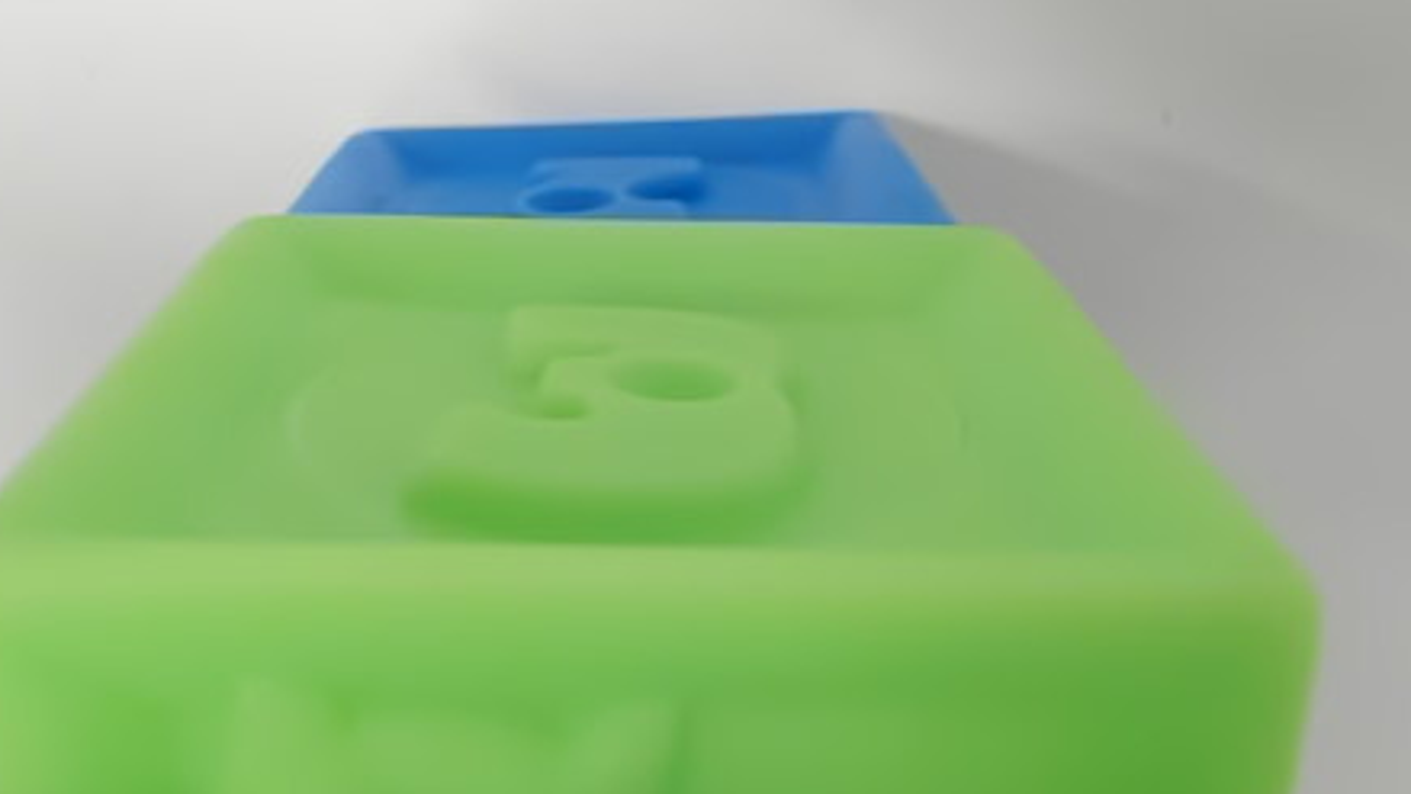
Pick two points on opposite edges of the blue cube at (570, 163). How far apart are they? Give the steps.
True span: about 5.5 cm
Endpoints: (333, 159), (915, 169)
Span in the image = sqrt((915 - 333)^2 + (169 - 159)^2) = 582 px
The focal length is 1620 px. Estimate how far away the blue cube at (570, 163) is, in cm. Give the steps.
Distance = focal length * true span / span in the image = 1620 * 5.5 / 582 = 15.3 cm
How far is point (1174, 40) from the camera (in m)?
0.16
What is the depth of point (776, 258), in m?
0.11
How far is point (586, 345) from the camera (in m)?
0.09
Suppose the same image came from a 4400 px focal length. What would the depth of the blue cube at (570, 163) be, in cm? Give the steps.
Distance = focal length * true span / span in the image = 4400 * 5.5 / 582 = 41.6 cm
